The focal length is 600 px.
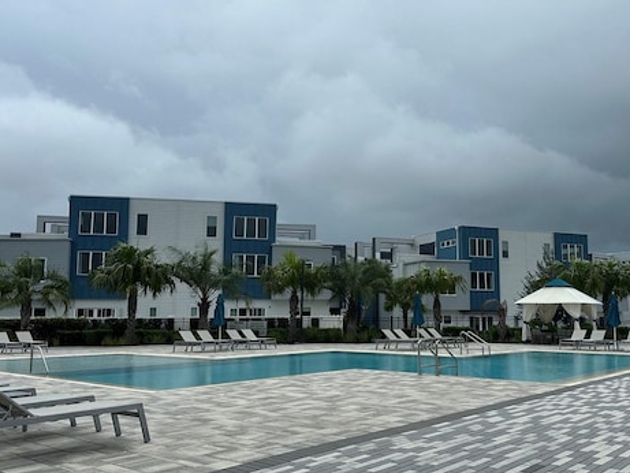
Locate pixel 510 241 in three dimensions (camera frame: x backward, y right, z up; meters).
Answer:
(-49.18, 16.24, -0.41)

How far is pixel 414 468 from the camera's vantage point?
5680 millimetres

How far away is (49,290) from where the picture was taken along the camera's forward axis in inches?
1224

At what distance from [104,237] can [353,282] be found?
681 inches

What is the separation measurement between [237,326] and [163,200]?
1078cm

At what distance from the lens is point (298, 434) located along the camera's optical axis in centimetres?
744

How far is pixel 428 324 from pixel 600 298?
11.3 metres

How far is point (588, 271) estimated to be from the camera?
117 feet

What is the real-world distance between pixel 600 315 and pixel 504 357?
111 feet

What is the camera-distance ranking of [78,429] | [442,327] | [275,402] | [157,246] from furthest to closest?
[157,246]
[442,327]
[275,402]
[78,429]

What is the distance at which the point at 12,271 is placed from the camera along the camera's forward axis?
31236 millimetres

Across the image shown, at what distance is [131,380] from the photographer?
48.8 ft

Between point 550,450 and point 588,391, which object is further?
point 588,391

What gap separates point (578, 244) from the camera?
51.4 metres

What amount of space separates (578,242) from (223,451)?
5093cm

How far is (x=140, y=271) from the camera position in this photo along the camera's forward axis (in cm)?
3050

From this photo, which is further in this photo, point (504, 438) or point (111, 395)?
point (111, 395)

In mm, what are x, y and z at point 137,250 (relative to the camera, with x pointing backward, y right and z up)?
(-31240, -8904, -743)

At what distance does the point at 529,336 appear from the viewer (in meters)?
31.4

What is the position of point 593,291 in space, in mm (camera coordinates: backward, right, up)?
(-35488, 16898, -3366)

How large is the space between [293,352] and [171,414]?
15986mm

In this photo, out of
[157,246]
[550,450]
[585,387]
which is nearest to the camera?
[550,450]

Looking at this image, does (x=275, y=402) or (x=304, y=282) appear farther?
(x=304, y=282)
